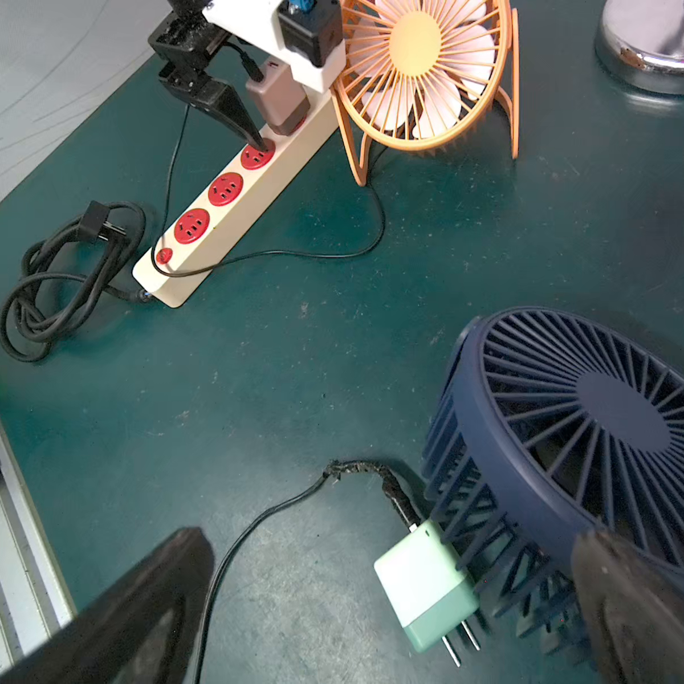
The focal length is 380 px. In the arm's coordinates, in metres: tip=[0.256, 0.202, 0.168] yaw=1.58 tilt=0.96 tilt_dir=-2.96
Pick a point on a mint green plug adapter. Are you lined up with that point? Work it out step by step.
Mint green plug adapter: at (431, 590)
Spot straight below the gripper: (441, 550)
Error right in the picture ≈ -0.006 m
Error up in the picture ≈ -0.018 m
Picture right, in the arm's axes = (cos(yaw), sin(yaw)) = (cos(1.58), sin(1.58)) = (-0.009, 1.000)
Picture up, in the arm's axes = (-sin(yaw), cos(yaw)) = (-1.000, -0.009)
Move = error right × picture right + error up × picture up = -0.006 × (-0.009, 1.000) + (-0.018) × (-1.000, -0.009) = (0.018, -0.006) m
Goal = tip + move = (0.256, 0.202) + (0.018, -0.006) = (0.274, 0.196) m
Length of the move = √(0.018² + (-0.006)²) = 0.019 m
Lined up (within 0.02 m)? 0.019 < 0.02, so yes
